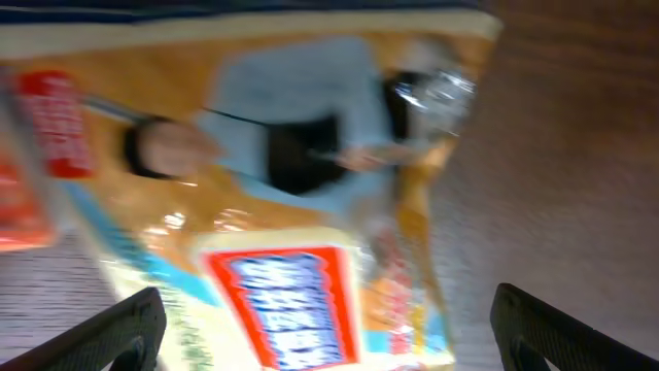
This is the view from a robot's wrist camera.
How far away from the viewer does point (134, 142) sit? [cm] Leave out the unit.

8.8

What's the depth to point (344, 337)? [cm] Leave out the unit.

13.3

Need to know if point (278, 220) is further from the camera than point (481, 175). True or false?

false

